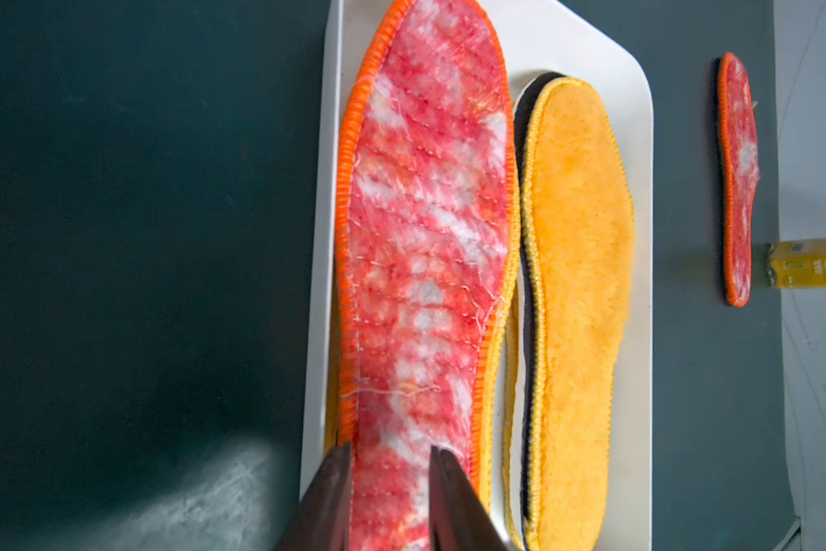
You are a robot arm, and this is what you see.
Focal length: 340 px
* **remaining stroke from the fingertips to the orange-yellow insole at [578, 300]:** 8.0 cm.
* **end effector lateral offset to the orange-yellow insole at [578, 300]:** 9.0 cm to the right.
